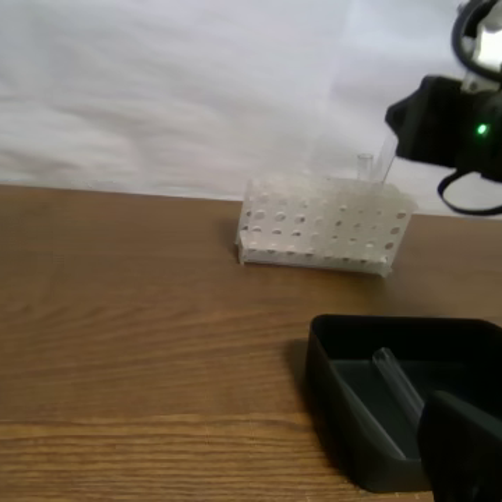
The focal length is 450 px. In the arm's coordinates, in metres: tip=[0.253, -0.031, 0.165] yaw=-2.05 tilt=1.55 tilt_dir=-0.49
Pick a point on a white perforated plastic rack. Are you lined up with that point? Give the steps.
White perforated plastic rack: at (324, 226)
Where the gripper would land if it went straight down: below the picture
Gap right in the picture: about 0.133 m
Gap up in the picture: about 0.384 m
Picture right, in the arm's axes = (cos(yaw), sin(yaw)) = (cos(-2.05), sin(-2.05)) = (-0.461, -0.887)
Picture up, in the arm's axes = (-sin(yaw), cos(yaw)) = (0.887, -0.461)
Move = gap right * picture right + gap up * picture up = 0.133 * (-0.461, -0.887) + 0.384 * (0.887, -0.461) = (0.279, -0.295) m
New position = tip + move = (0.253, -0.031) + (0.279, -0.295) = (0.532, -0.326) m
Length of the move = sqrt(0.279^2 + (-0.295)^2) = 0.406 m
Lined up (within 0.02 m)? 0.406 >= 0.02, so no
